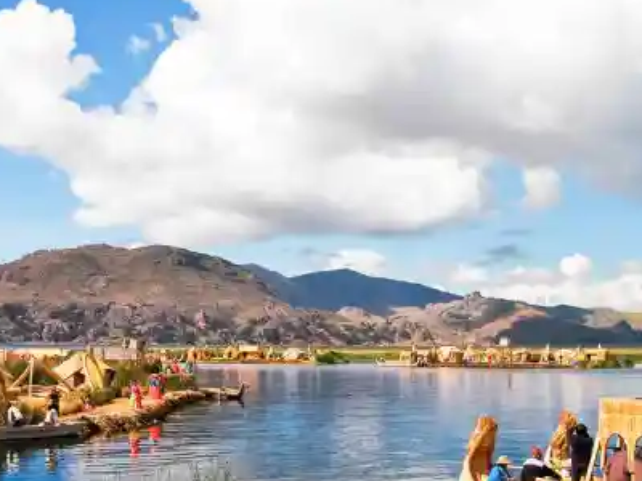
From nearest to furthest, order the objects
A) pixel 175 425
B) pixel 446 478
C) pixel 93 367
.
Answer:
pixel 446 478 < pixel 175 425 < pixel 93 367

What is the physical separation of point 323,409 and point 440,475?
35394mm

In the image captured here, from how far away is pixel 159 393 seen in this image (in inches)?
2658

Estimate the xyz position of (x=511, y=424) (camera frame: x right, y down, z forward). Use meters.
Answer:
(11.28, 11.04, 61.84)

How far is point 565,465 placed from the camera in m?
28.4

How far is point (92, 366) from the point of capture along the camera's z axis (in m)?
65.9

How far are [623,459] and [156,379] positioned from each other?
4740cm

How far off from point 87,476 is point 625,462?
18.4 meters

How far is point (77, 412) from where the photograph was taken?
54.4m

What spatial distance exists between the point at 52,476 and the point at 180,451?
946 centimetres

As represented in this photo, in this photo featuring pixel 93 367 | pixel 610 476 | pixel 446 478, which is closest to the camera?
pixel 610 476

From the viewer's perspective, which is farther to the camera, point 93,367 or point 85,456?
point 93,367

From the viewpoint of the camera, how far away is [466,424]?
202 feet

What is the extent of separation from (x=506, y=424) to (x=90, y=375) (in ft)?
86.7

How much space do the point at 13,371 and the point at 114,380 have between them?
7.38m

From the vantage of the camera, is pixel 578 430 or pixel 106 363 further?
pixel 106 363

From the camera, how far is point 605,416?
80.8ft

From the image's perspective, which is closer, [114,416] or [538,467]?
[538,467]

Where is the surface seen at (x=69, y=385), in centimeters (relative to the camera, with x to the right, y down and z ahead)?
(-1645, 956, 6460)

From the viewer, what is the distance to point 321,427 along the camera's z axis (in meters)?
58.4

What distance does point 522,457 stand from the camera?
44.5m

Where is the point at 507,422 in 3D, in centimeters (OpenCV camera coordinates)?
(1132, 1118, 6314)

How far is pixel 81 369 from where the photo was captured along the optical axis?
218ft
